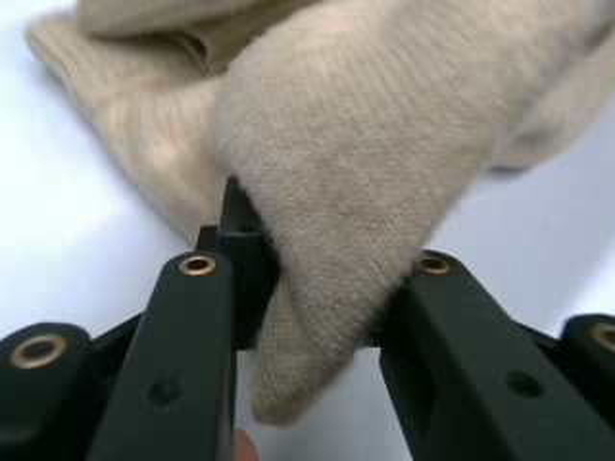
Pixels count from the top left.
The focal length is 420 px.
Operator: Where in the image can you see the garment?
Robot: [362, 145]
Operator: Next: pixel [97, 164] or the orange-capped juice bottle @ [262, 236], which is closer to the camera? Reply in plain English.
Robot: The camera can't see the orange-capped juice bottle from here.
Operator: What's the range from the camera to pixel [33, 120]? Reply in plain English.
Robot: From the lens, pixel [33, 120] is about 13.3 centimetres away.
